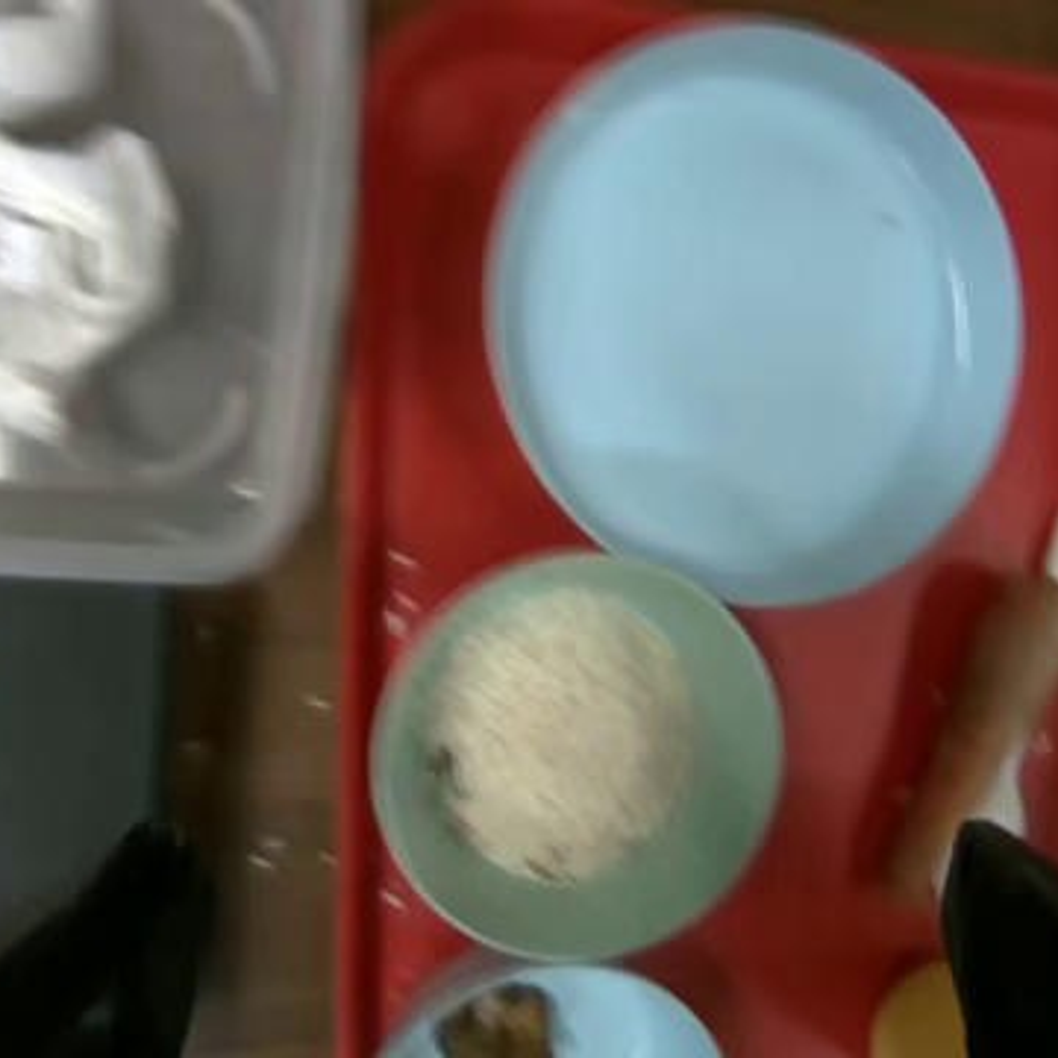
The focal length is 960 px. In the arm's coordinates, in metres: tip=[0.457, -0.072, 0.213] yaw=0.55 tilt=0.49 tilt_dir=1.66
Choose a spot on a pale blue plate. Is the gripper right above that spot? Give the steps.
Pale blue plate: pixel (756, 280)
Going straight down, the gripper lands at: (420, 633)
Offset right in the image: about 0.112 m
Offset up in the image: about 0.116 m
Image right, in the arm's axes = (cos(yaw), sin(yaw)) = (cos(0.55), sin(0.55)) = (0.853, 0.523)
Image up, in the arm's axes = (-sin(yaw), cos(yaw)) = (-0.523, 0.853)
Move = offset right * image right + offset up * image up = 0.112 * (0.853, 0.523) + 0.116 * (-0.523, 0.853) = (0.035, 0.158) m
New position = tip + move = (0.457, -0.072) + (0.035, 0.158) = (0.492, 0.086) m
Length of the move = sqrt(0.035^2 + 0.158^2) = 0.162 m
Lined up (within 0.02 m)? 0.162 >= 0.02, so no
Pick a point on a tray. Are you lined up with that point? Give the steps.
Tray: pixel (783, 965)
Going straight down, the gripper lands at: (420, 633)
Offset right in the image: about 0.134 m
Offset up in the image: about -0.127 m
Image right, in the arm's axes = (cos(yaw), sin(yaw)) = (cos(0.55), sin(0.55)) = (0.853, 0.523)
Image up, in the arm's axes = (-sin(yaw), cos(yaw)) = (-0.523, 0.853)
Move = offset right * image right + offset up * image up = 0.134 * (0.853, 0.523) + (-0.127) * (-0.523, 0.853) = (0.181, -0.038) m
New position = tip + move = (0.457, -0.072) + (0.181, -0.038) = (0.638, -0.110) m
Length of the move = sqrt(0.181^2 + (-0.038)^2) = 0.185 m
Lined up (within 0.02 m)? 0.185 >= 0.02, so no
